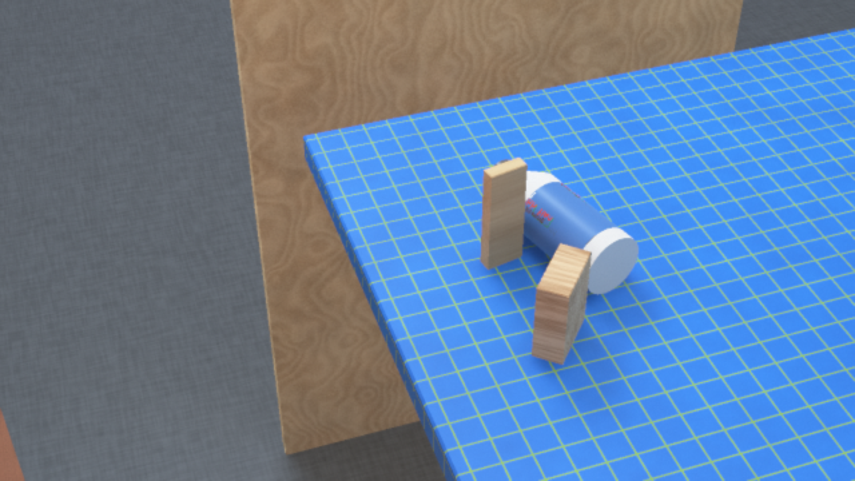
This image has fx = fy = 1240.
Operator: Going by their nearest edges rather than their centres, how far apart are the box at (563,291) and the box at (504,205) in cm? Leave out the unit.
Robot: 6.9
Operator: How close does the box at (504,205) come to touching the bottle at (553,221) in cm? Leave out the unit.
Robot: 0.5
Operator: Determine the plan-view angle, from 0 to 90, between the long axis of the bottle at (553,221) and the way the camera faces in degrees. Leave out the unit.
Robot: 35
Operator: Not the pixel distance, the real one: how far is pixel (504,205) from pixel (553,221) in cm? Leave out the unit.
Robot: 4.6
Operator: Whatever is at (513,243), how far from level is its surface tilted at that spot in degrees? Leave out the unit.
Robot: 90
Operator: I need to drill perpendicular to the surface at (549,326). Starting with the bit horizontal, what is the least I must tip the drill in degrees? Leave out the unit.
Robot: 0
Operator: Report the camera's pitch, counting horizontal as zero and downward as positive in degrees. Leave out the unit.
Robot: 41
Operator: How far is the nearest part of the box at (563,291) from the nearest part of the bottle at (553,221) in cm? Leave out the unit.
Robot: 1.7
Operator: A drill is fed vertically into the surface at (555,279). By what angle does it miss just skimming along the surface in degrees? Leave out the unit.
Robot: 90
